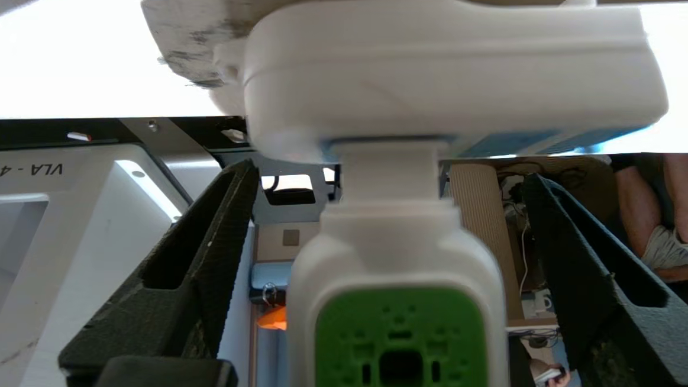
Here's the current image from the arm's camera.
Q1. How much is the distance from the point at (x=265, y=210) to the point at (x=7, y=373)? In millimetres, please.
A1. I'd say 262 mm.

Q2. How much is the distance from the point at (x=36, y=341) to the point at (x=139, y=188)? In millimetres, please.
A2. I'd say 160 mm.

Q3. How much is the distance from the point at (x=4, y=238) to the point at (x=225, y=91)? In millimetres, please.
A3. I'd say 361 mm.

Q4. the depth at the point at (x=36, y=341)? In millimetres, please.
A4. Approximately 304 mm.

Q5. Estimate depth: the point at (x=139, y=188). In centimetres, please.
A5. The camera is 40.2 cm from the point at (x=139, y=188).

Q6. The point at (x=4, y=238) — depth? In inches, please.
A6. It's 14.5 in away.

